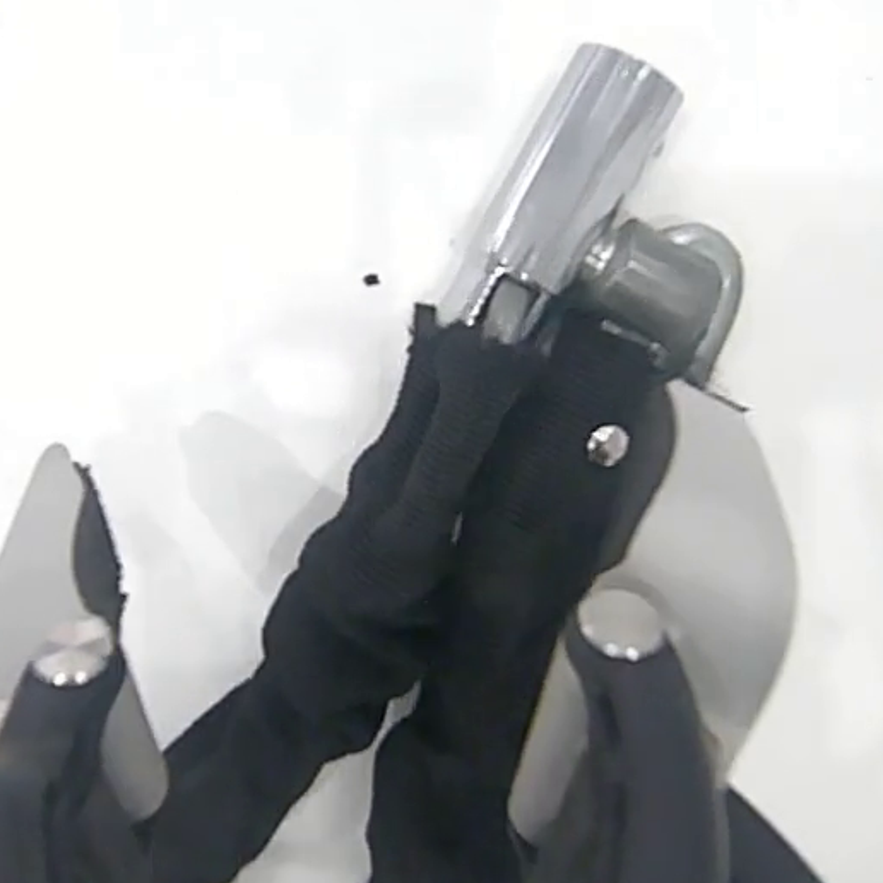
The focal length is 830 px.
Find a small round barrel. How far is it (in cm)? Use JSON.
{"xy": [663, 279], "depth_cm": 11.5}
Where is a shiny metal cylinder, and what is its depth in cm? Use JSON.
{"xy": [579, 173], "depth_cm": 11.3}
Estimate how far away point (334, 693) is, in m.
0.13
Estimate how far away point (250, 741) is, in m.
0.14
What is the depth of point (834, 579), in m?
0.14
